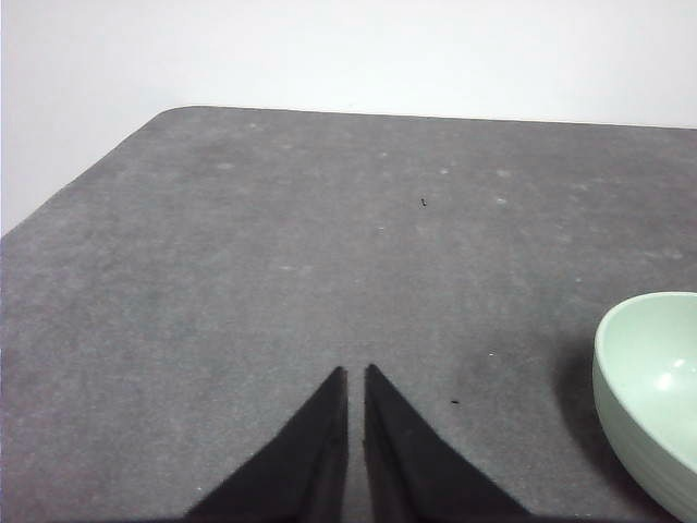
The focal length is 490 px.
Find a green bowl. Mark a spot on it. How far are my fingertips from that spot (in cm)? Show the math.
Where the fingertips would meet: at (360, 380), depth: about 12.3 cm
Green bowl: at (653, 392), depth: about 27.4 cm
Ahead = object depth - fingertip depth = 27.4 - 12.3 = 15.1 cm
Right of the fingertips: about 16.3 cm
Down from the fingertips: about 4.2 cm
Distance = sqrt(ahead^2 + right^2 + down^2) = sqrt(15.1^2 + 16.3^2 + 4.2^2) = 22.6 cm
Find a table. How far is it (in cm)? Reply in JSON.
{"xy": [164, 114], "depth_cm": 67.6}
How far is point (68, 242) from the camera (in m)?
0.39
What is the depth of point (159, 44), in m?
0.65
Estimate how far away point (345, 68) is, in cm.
67.0
